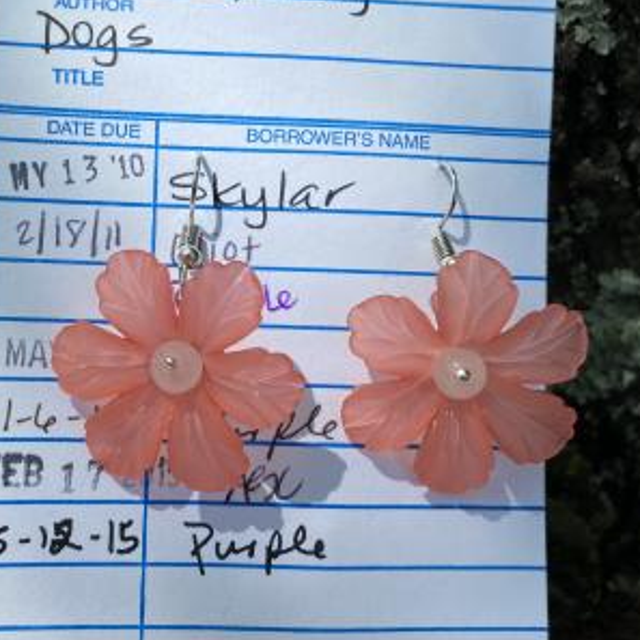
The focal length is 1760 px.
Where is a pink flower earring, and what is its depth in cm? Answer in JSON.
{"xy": [177, 367], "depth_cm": 22.4}
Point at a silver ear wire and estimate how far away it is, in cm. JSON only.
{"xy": [192, 233], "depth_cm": 23.2}
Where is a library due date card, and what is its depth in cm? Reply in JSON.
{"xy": [320, 225], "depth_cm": 23.4}
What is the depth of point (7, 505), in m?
0.231
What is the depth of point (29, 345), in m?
0.232
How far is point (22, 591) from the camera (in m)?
0.230
